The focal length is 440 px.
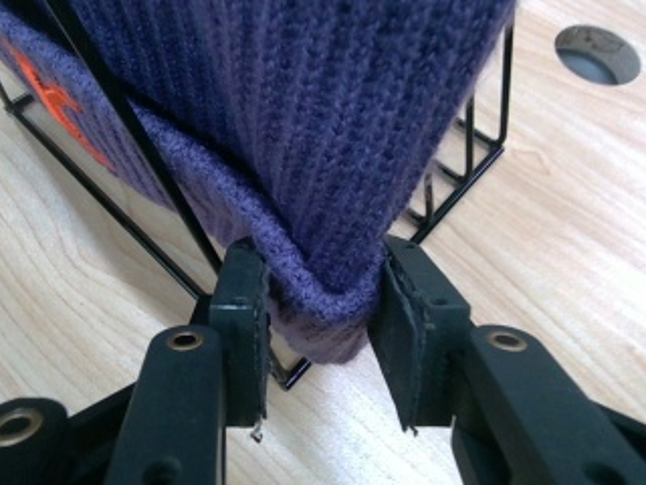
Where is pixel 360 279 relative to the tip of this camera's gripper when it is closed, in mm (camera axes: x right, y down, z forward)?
(8, -2, -35)

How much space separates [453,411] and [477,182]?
16.3cm

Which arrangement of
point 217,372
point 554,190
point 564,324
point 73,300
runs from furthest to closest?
1. point 554,190
2. point 564,324
3. point 73,300
4. point 217,372

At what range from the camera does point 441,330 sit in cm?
7.3

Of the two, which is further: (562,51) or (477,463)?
(562,51)

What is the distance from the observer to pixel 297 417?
0.16m

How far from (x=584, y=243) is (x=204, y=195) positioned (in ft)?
0.62

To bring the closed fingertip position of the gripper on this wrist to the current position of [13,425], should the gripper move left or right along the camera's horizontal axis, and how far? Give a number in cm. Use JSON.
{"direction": "left", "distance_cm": 3.8}

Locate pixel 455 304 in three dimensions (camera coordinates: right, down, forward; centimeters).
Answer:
(2.1, 1.0, 7.3)

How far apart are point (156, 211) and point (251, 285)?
13.3 cm

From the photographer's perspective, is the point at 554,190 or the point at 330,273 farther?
the point at 554,190

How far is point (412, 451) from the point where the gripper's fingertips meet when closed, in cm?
9.0

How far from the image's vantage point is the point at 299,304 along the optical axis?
7.6 cm

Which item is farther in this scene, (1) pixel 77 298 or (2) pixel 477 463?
(1) pixel 77 298

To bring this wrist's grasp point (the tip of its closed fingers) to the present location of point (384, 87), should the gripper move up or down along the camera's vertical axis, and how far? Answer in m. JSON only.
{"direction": "up", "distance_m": 0.030}

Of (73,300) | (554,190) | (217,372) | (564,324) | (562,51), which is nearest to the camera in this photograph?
(217,372)

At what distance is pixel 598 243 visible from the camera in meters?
0.21

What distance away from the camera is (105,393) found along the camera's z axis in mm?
155

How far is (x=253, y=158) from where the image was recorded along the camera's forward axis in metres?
0.08

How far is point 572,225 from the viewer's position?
0.703ft

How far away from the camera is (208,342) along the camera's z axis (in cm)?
6.5

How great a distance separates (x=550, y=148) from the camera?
9.21 inches

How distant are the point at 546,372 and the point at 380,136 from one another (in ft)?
0.13

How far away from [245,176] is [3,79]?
211 mm

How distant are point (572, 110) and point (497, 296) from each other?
0.12 m

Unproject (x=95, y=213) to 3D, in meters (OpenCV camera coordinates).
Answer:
(-0.101, -0.013, 0.186)

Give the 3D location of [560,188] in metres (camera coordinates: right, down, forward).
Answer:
(0.114, -0.026, 0.223)
